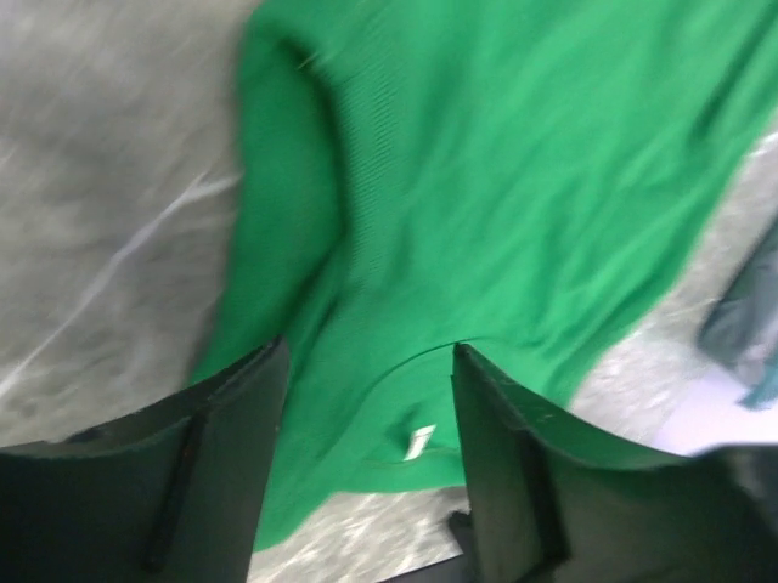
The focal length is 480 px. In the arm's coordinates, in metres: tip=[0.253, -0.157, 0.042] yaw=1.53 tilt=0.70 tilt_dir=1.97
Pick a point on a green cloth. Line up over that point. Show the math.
Green cloth: pixel (495, 175)
Spot straight below the gripper: (322, 308)
Gap right in the image: about 0.080 m
Gap up in the image: about 0.030 m
Image right, in the arm's axes = (cos(yaw), sin(yaw)) = (cos(1.53), sin(1.53)) = (0.041, 0.999)
Image up, in the arm's axes = (-sin(yaw), cos(yaw)) = (-0.999, 0.041)
Move = gap right * image right + gap up * image up = 0.080 * (0.041, 0.999) + 0.030 * (-0.999, 0.041) = (-0.027, 0.081) m
Goal = tip + move = (0.253, -0.157) + (-0.027, 0.081) = (0.226, -0.076) m
Length of the move = sqrt((-0.027)^2 + 0.081^2) = 0.085 m
Lined up before moving (within 0.02 m)? 0.085 >= 0.02, so no
